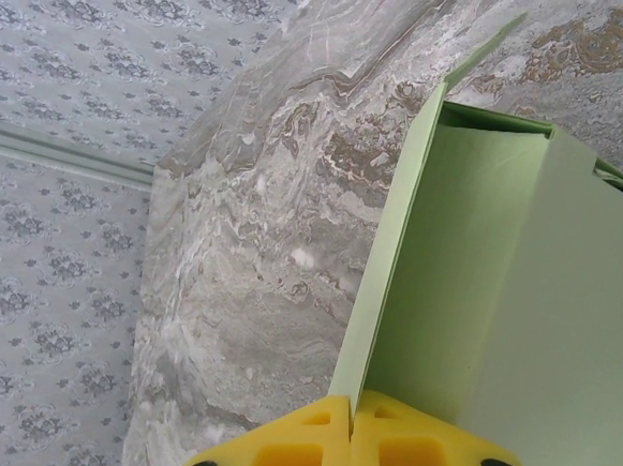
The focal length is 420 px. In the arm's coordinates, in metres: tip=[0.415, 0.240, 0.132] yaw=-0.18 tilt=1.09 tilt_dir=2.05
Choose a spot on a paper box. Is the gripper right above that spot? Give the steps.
Paper box: at (520, 304)
Spot straight below the gripper: (573, 404)
Offset right in the image ≈ 0.030 m (measured in the arm's xy plane; from this camera angle, the point appears left of the landing spot)
Offset up in the image ≈ 0.023 m
Image right, in the arm's axes = (cos(yaw), sin(yaw)) = (cos(-0.18), sin(-0.18)) = (0.984, -0.179)
Image up, in the arm's axes = (-sin(yaw), cos(yaw)) = (0.179, 0.984)
Move = offset right × image right + offset up × image up = 0.030 × (0.984, -0.179) + 0.023 × (0.179, 0.984) = (0.034, 0.017) m
Target = tip + move = (0.415, 0.240) + (0.034, 0.017) = (0.449, 0.257) m
Distance to move = √(0.034² + 0.017²) = 0.038 m
Lined up (within 0.02 m)? 0.038 ≥ 0.02, so no
